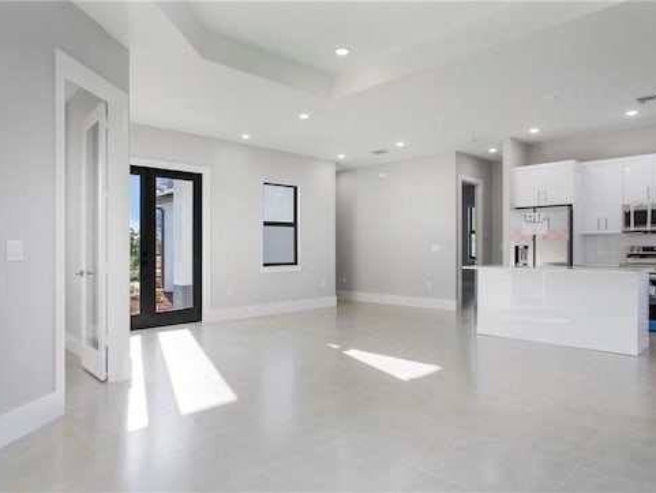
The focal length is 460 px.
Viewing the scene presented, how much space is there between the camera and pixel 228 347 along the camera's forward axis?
199 inches

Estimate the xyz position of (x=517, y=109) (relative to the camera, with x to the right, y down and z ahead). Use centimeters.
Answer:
(227, -164, 544)

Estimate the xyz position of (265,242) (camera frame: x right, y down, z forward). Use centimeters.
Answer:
(-105, -7, 767)

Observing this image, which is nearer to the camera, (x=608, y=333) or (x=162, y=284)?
(x=608, y=333)

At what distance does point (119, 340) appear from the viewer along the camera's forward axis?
3765 millimetres

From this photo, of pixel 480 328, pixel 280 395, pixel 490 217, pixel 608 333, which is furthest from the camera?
pixel 490 217

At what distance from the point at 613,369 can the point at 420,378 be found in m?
1.81

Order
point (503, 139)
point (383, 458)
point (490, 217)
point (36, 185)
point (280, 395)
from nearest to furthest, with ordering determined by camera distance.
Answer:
point (383, 458) → point (36, 185) → point (280, 395) → point (503, 139) → point (490, 217)

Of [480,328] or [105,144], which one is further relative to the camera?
[480,328]

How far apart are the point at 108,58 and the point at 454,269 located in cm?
612

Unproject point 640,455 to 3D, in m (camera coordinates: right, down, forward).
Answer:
(1.66, 1.11, 2.39)

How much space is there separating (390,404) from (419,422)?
1.18 feet

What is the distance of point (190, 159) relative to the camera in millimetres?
6620

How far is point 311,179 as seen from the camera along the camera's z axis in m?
8.29

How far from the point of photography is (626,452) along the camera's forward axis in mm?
2423

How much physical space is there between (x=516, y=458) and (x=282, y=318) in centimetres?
494

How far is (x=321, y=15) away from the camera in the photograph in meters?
3.65

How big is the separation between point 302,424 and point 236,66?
311 centimetres

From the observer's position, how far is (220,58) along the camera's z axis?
402 centimetres

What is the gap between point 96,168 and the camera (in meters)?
4.02

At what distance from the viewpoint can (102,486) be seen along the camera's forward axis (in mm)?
2125

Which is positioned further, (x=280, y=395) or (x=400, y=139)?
(x=400, y=139)

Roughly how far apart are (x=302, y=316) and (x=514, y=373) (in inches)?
155
